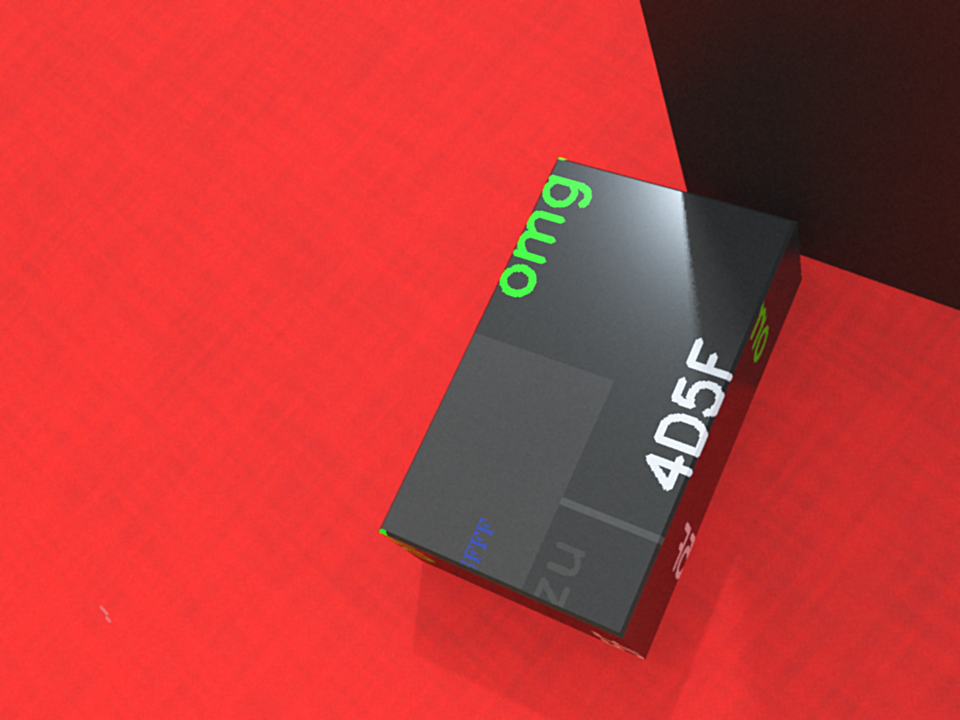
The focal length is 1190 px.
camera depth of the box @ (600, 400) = 25 cm
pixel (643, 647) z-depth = 25 cm
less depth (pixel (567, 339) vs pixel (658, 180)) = pixel (567, 339)
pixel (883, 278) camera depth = 27 cm
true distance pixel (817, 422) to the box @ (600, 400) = 5 cm
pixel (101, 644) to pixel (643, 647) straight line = 14 cm
